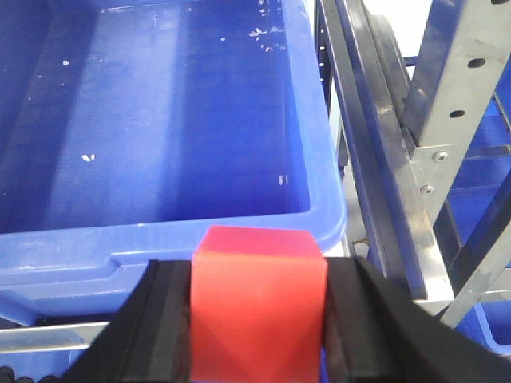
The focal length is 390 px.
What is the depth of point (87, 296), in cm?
30.6
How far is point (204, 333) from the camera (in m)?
0.096
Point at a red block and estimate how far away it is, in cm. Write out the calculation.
Pixel: (257, 295)
Edge pixels: (190, 303), (324, 307)
Size in the image = sqrt((324 - 190)^2 + (307 - 303)^2) = 134 px
True size: about 3.2 cm
Depth = focal length * true size / size in the image = 390 * 3.2 / 134 = 9.3 cm
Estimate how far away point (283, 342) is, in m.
0.097
